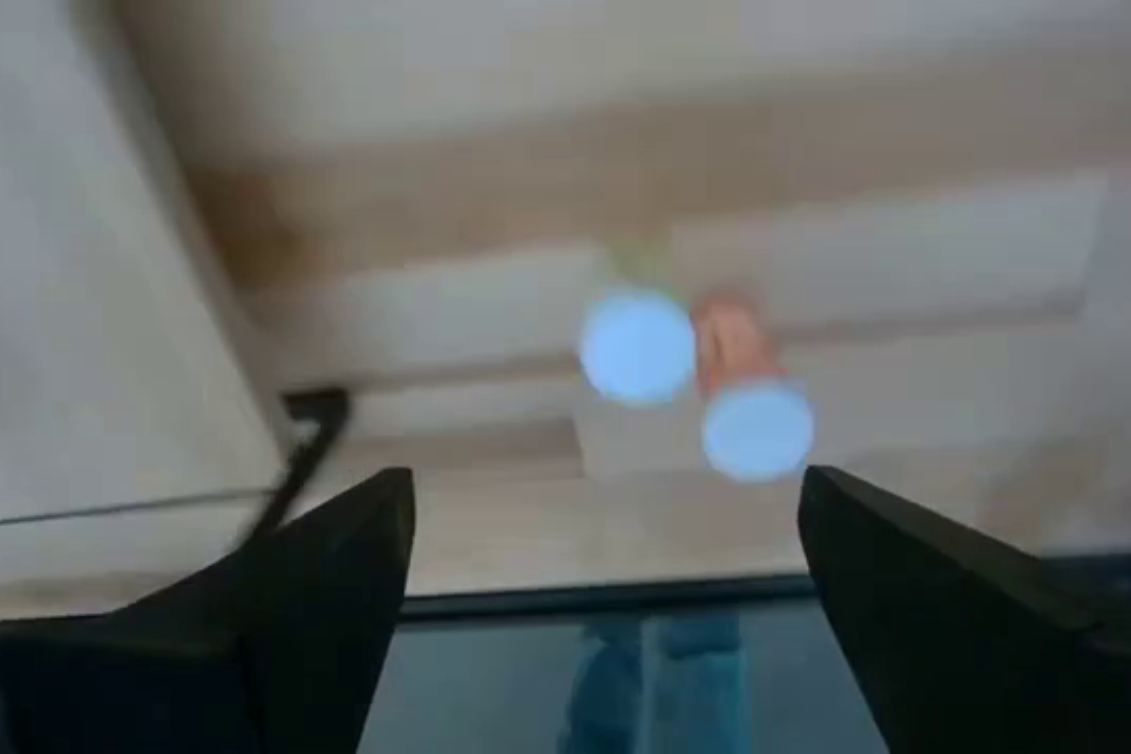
### Of right or left, which half of the picture lacks the small pink-filled white-capped bottle at (759, 411)?
Left

### Which half of the frame is the worse place to drop a tool that must not touch the small pink-filled white-capped bottle at (759, 411), left or right?
Right

